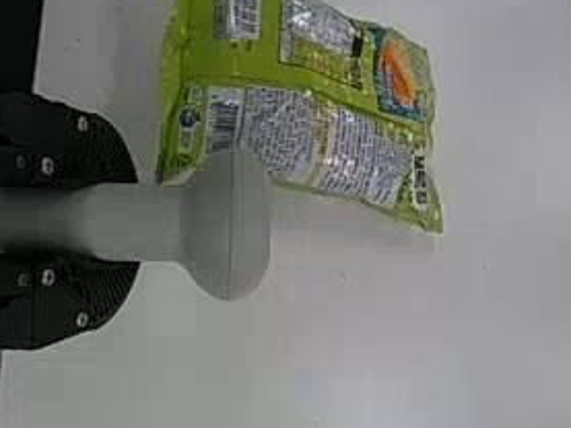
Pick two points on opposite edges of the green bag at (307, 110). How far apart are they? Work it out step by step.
Real size ≈ 12.4 cm
Endpoints: (294, 185), (327, 5)
Size in the image = √((327 − 294)² + (185 − 5)²) = 183 px
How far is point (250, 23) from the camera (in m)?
0.270
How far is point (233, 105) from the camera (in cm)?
26.5
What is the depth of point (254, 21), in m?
0.271
